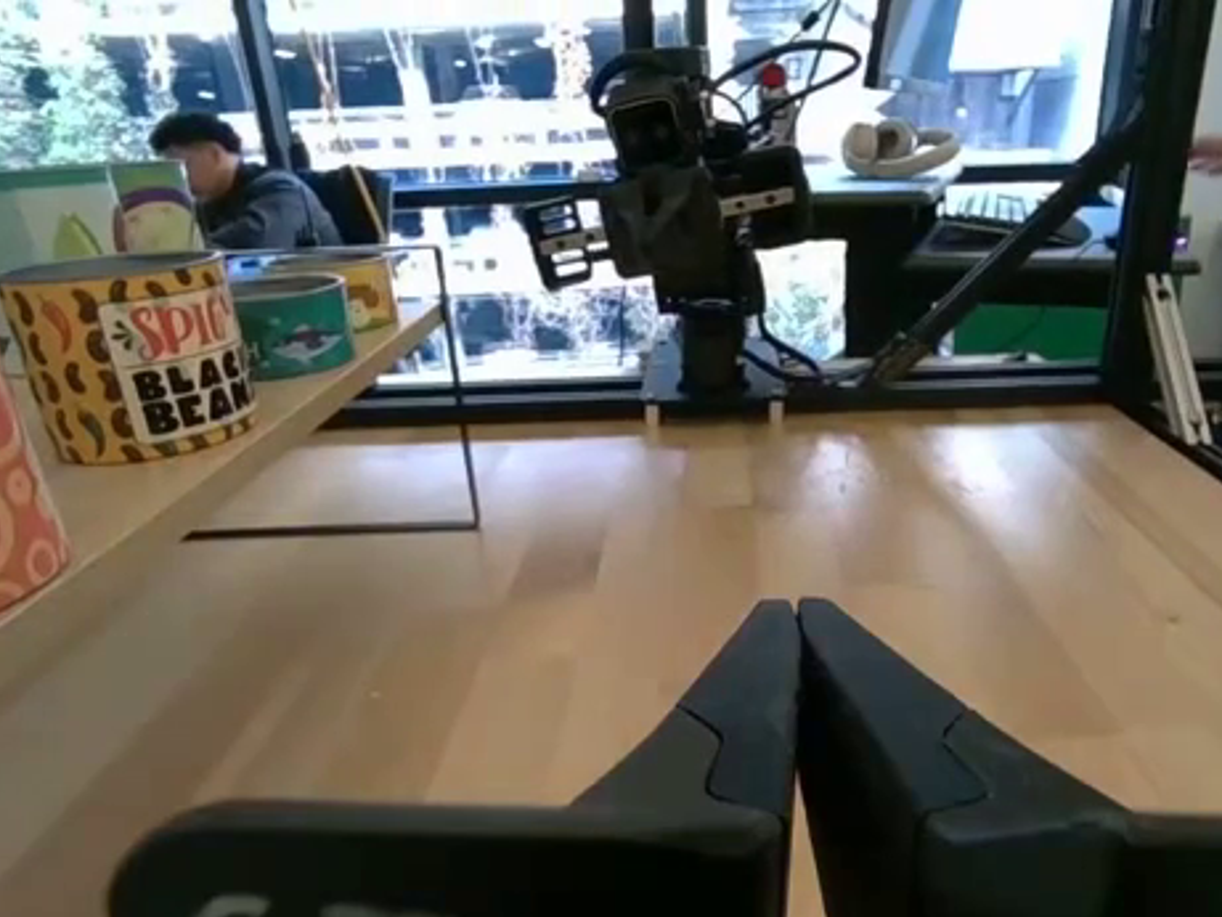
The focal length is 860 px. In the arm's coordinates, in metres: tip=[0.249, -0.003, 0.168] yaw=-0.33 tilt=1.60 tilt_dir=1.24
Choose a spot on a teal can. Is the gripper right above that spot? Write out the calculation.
Teal can: pixel (290, 306)
Going straight down, the gripper lands: below the image
Error right in the image ≈ -0.183 m
Error up in the image ≈ 0.259 m
Image right, in the arm's axes = (cos(yaw), sin(yaw)) = (cos(-0.33), sin(-0.33)) = (0.946, -0.324)
Image up, in the arm's axes = (-sin(yaw), cos(yaw)) = (0.324, 0.946)
Move = error right · image right + error up · image up = -0.183 · (0.946, -0.324) + 0.259 · (0.324, 0.946) = (-0.089, 0.304) m
Goal = tip + move = (0.249, -0.003) + (-0.089, 0.304) = (0.160, 0.301) m
Length of the move = √((-0.089)² + 0.304²) = 0.317 m
Lined up (within 0.02 m)? 0.317 ≥ 0.02, so no
